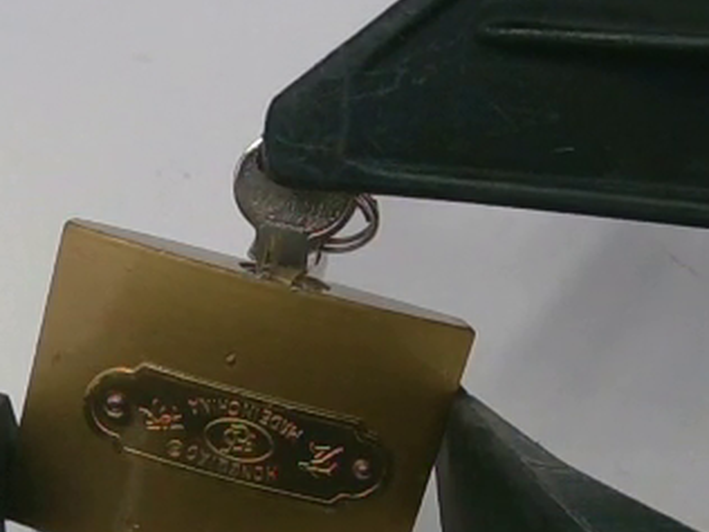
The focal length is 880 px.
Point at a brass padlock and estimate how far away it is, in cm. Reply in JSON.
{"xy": [234, 425], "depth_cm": 13.5}
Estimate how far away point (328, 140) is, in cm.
12.6
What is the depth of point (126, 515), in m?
0.138
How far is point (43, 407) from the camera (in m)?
0.139
